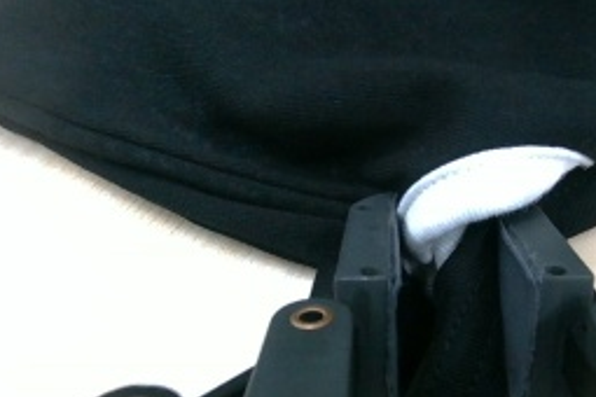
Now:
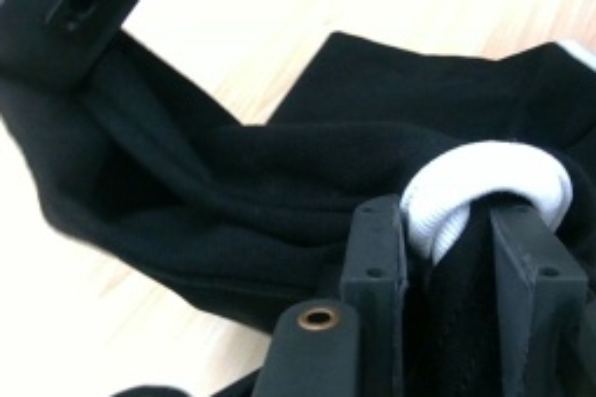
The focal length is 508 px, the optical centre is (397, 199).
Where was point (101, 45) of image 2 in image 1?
moved
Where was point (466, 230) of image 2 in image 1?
moved
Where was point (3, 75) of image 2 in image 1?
moved
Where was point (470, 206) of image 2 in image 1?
moved
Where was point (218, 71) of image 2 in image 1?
out of view
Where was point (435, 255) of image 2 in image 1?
moved
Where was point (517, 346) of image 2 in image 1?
on the gripper
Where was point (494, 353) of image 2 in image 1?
on the gripper
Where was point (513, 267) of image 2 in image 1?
on the gripper
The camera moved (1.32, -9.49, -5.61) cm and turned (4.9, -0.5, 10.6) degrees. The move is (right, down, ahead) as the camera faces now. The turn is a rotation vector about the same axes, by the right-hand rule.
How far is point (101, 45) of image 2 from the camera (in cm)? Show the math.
In image 1: it moved, so can't triangulate
Estimated depth ~ 11.6 cm
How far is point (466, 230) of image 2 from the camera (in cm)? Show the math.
In image 1: it moved, so can't triangulate
Estimated depth ~ 9.7 cm
